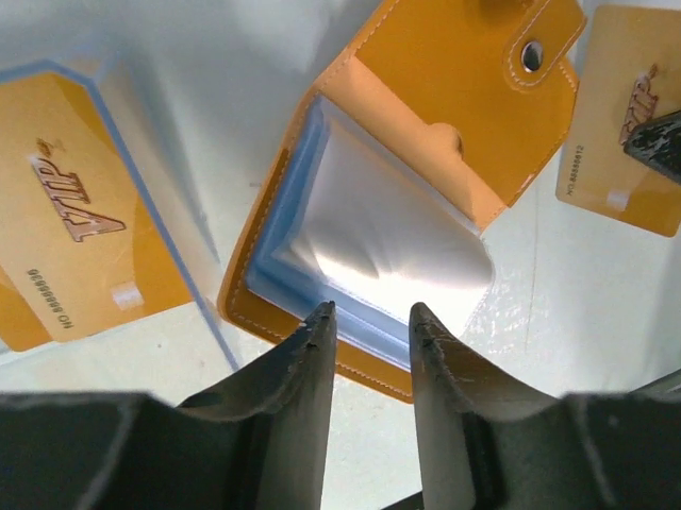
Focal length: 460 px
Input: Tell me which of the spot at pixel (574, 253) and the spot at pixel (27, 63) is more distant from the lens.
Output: The spot at pixel (574, 253)
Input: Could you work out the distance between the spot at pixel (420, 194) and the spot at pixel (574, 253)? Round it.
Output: Roughly 0.12 m
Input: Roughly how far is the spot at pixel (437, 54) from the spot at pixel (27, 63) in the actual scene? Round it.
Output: Roughly 0.12 m
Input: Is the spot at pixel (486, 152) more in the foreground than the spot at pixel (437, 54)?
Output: No
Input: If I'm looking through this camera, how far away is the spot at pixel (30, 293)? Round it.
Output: Roughly 0.16 m
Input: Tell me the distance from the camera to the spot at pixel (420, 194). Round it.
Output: Roughly 0.17 m
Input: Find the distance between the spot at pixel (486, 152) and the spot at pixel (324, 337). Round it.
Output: Roughly 0.11 m
